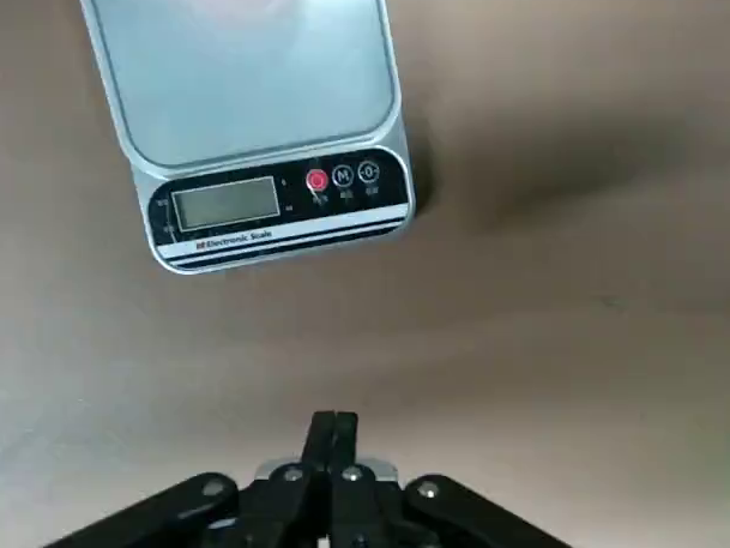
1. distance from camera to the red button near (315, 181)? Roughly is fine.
260 millimeters.
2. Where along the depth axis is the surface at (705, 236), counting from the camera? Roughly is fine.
317 millimeters.
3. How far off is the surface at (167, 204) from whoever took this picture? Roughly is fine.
250 millimeters.
